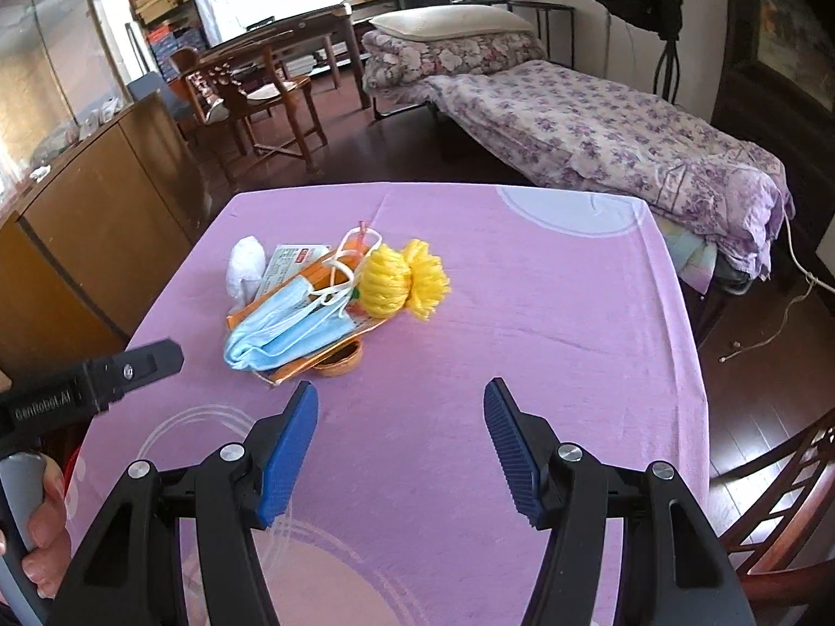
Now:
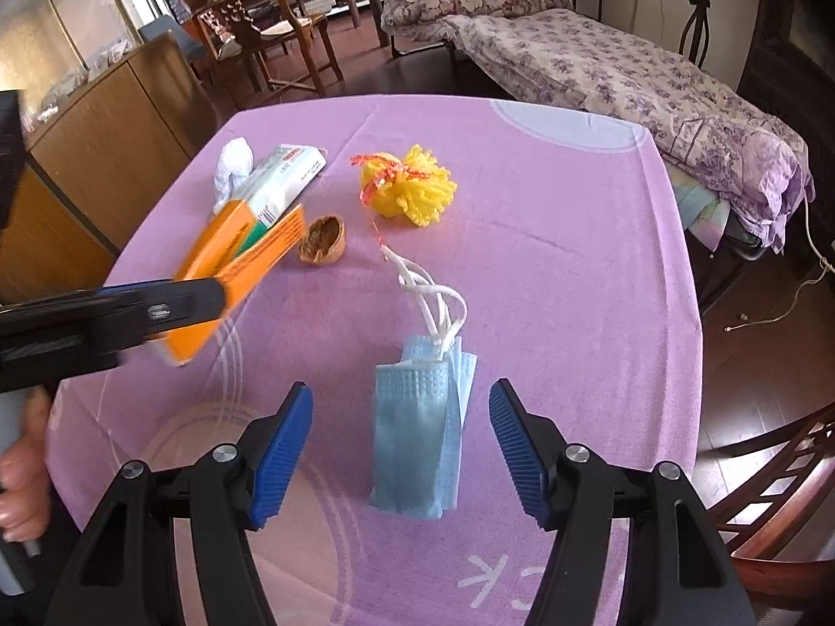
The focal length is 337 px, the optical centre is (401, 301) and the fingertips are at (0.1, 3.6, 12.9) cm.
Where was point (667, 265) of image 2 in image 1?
[675, 346]
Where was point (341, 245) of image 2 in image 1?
[357, 358]
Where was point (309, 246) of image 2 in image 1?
[325, 357]
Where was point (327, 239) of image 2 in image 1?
[343, 352]
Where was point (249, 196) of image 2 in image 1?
[264, 302]
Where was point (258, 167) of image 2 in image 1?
[270, 271]
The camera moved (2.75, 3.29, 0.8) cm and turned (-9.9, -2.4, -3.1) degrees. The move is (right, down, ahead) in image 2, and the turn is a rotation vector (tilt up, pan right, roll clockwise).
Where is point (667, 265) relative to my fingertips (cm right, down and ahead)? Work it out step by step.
In image 1: (675, 346)
Lens distortion: too large to triangulate
Depth ≈ 15.6 cm
Right of the camera ≈ 16.1 cm
Down from the camera ≈ -2.2 cm
Offset = (right, down, depth) − fingertips = (16.1, -2.2, 15.6) − (0.1, 3.6, 12.9) = (16.0, -5.8, 2.7) cm
Between the fingers? no
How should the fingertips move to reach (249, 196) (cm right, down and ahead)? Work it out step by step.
In image 1: (264, 302)
Lens distortion: too large to triangulate
Depth ≈ 21.4 cm
Right of the camera ≈ -10.8 cm
Down from the camera ≈ -7.5 cm
Offset = (right, down, depth) − fingertips = (-10.8, -7.5, 21.4) − (0.1, 3.6, 12.9) = (-10.9, -11.1, 8.5) cm
Between the fingers? no
